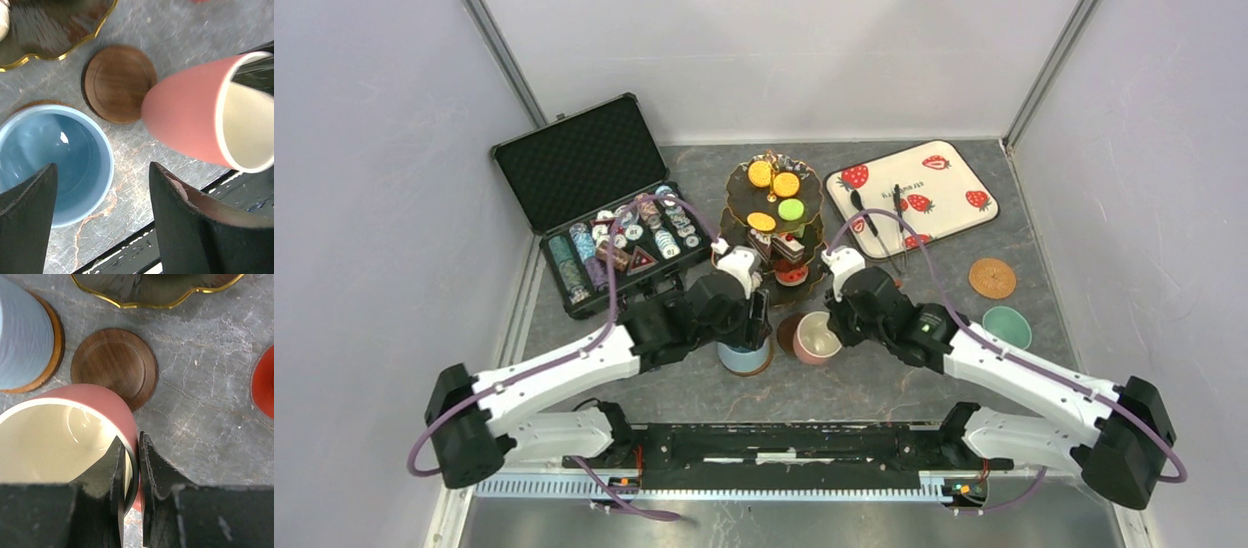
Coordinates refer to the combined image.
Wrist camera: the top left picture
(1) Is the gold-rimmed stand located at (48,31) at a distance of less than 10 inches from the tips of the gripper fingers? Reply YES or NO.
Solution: YES
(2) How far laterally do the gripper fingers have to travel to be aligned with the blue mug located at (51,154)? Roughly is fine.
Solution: 2 inches left
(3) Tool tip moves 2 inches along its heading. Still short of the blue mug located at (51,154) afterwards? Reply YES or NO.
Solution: YES
